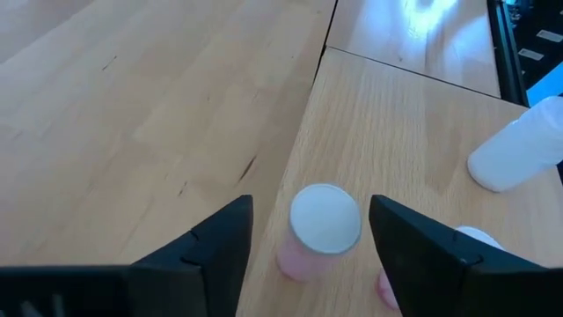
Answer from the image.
gap between jaw tips and the white cap at (325, 218)? A rough figure will do. Tell me briefly.

Close to 9 millimeters.

